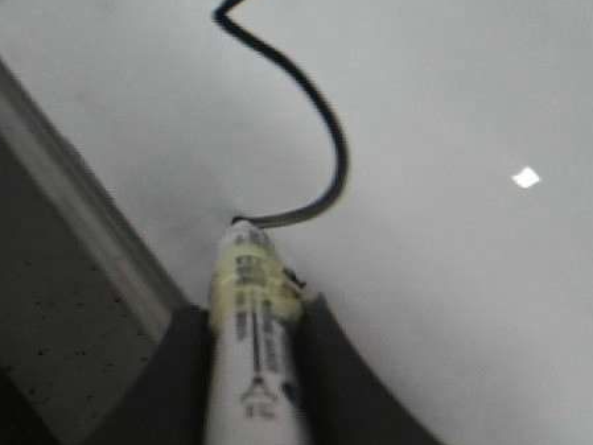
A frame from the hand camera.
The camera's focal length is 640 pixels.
Between the spot at pixel x=437, y=428 and the spot at pixel x=576, y=128, the object deeper in the scene is the spot at pixel x=437, y=428.
In this image, the depth of the spot at pixel x=210, y=441 is roughly 8.5 centimeters.
The camera sees the spot at pixel x=134, y=182 at a depth of 20.5 centimeters.
The Euclidean distance from the spot at pixel x=387, y=186 to the spot at pixel x=134, y=182 measures 8.3 centimeters.
Given the spot at pixel x=387, y=186 and the spot at pixel x=159, y=437, the farther one from the lens is the spot at pixel x=387, y=186.
Relative to the camera, the spot at pixel x=234, y=226 sits at a depth of 17.7 centimeters.
The vector from the spot at pixel x=437, y=428 to the spot at pixel x=234, y=226 has a length of 7.7 centimeters.
